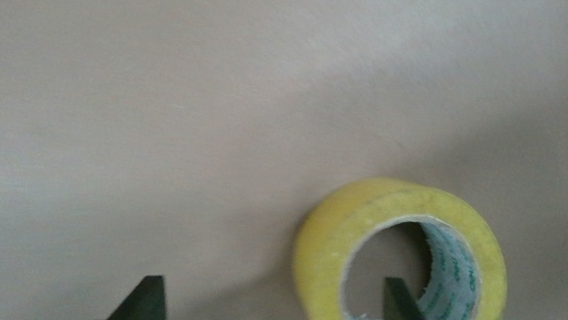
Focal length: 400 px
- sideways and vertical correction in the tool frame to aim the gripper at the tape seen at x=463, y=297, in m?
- Go 0.104 m right and 0.024 m down.
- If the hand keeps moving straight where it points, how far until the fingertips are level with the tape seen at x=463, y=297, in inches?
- It's 2.2 in.
